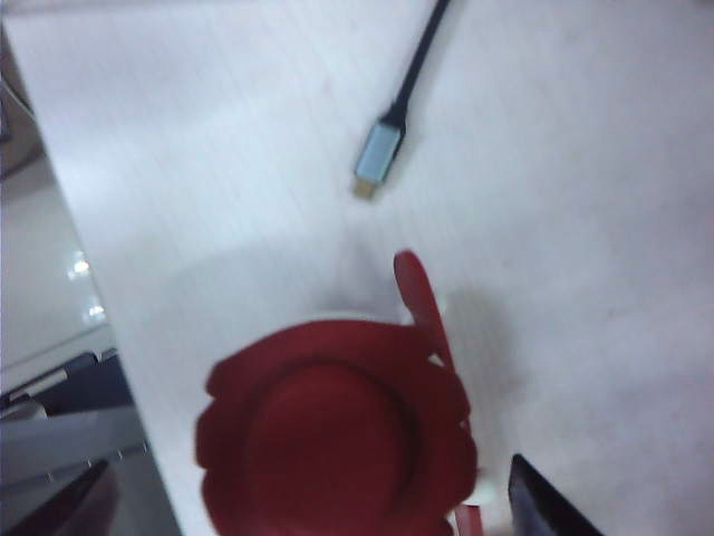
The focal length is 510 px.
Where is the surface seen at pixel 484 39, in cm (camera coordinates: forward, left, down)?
(19.2, -4.6, -8.5)

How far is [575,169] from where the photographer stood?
18.3cm

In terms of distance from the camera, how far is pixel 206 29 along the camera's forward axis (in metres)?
0.201

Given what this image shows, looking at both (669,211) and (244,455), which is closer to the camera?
(244,455)

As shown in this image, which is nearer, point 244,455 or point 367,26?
point 244,455

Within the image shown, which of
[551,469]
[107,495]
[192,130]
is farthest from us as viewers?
[192,130]

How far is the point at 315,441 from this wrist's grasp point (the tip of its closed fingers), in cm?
0.7

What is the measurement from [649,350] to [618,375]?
0.014 m

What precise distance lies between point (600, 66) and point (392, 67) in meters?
0.076

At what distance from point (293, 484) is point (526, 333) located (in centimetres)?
10.4

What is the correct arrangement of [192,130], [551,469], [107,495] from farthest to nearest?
[192,130], [551,469], [107,495]

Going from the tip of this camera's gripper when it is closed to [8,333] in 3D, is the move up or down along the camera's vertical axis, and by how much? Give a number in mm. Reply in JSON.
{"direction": "down", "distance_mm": 57}

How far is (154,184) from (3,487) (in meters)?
0.361

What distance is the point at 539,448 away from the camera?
0.561ft

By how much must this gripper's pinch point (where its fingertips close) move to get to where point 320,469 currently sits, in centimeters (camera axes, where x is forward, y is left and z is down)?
(0.7, 0.0, 0.4)

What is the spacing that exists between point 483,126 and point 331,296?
0.084 m

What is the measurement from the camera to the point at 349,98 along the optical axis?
0.193 meters

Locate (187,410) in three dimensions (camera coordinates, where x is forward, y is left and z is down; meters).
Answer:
(0.182, 0.063, 0.051)

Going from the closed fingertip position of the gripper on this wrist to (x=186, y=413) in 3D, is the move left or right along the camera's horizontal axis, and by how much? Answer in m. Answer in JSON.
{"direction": "left", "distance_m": 0.054}

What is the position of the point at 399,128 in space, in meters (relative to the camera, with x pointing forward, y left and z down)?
(0.181, -0.013, -0.049)

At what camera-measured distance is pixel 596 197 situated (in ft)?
0.593

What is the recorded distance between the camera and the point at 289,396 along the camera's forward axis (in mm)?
105

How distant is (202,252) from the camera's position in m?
0.189

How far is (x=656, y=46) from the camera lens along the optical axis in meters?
0.187

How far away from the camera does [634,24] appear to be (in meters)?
0.188

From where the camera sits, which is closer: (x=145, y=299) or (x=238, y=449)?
(x=238, y=449)

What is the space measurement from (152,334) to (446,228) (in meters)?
0.114
